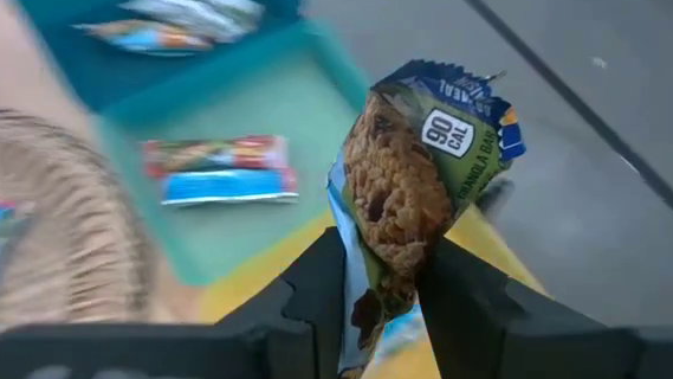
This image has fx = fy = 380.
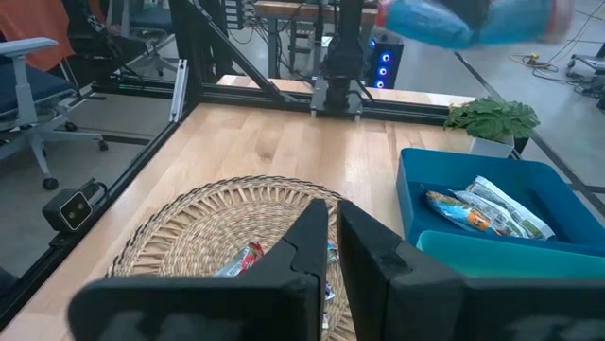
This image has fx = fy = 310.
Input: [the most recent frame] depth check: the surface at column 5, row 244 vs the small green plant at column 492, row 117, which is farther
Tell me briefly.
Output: That's the surface at column 5, row 244.
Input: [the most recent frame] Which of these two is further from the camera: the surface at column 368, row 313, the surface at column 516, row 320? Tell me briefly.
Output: Probably the surface at column 368, row 313.
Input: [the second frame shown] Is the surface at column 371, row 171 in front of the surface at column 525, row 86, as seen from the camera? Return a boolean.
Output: true
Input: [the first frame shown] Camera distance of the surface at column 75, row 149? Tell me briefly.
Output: 0.383m or so.
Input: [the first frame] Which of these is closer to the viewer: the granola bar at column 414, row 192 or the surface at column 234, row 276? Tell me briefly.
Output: The granola bar at column 414, row 192, by the look of it.
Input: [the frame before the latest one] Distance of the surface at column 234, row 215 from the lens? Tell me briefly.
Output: It's about 0.385m away.
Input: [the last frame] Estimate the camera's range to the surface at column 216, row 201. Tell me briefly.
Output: The depth is 0.495m.
